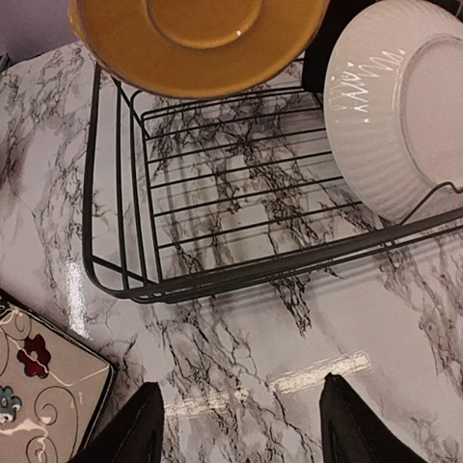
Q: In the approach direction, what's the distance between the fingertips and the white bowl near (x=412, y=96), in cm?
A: around 15.7 cm
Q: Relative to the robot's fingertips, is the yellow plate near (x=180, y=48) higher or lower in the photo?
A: higher
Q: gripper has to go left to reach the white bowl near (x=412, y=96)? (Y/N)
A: N
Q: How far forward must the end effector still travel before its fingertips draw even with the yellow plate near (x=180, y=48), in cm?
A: around 18.3 cm
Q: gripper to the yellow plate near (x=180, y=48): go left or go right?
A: left
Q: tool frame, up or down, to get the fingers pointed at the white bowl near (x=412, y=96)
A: up
